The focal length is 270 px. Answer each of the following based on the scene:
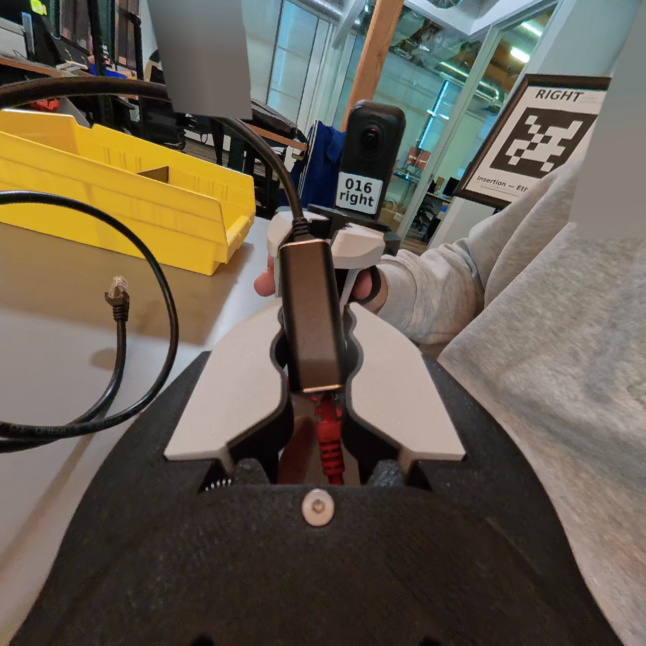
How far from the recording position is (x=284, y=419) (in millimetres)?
72

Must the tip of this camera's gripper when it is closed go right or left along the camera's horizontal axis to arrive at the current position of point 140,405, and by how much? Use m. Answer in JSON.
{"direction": "left", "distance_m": 0.122}

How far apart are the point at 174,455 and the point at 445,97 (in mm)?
6613

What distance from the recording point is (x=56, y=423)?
6.58 inches

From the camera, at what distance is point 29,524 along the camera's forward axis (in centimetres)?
12.9

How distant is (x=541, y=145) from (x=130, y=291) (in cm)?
91.4

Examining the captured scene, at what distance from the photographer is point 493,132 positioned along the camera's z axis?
28.48 inches

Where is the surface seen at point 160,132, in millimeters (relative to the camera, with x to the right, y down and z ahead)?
(-1620, -1902, 2704)

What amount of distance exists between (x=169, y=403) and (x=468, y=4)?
4981 millimetres

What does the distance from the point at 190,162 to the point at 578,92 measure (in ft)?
2.84

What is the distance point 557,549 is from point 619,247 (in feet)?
0.83

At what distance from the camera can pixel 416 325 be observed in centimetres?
33.9

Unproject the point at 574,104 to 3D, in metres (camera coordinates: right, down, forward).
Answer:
(0.580, -0.503, 0.625)

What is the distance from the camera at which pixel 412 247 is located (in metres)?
4.34

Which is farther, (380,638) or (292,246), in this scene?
(292,246)

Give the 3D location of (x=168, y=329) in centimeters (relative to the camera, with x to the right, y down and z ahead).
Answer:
(-14.8, 0.6, 26.0)

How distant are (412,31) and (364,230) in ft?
19.25

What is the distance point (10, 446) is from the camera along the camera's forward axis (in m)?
0.12

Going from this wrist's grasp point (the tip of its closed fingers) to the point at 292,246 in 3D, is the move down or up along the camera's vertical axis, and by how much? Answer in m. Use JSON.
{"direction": "up", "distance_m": 0.020}

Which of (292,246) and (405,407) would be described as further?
(292,246)

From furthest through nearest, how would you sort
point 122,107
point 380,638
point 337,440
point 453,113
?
point 453,113 > point 122,107 > point 337,440 > point 380,638

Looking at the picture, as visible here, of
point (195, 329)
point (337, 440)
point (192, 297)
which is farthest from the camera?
point (192, 297)

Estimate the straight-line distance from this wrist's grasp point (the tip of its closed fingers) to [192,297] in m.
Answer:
0.23

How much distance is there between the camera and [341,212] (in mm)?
250

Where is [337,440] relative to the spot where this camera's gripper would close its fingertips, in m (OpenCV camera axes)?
(0.007, 0.053, -0.043)

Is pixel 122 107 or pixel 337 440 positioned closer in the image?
pixel 337 440

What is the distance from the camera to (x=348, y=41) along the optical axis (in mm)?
4634
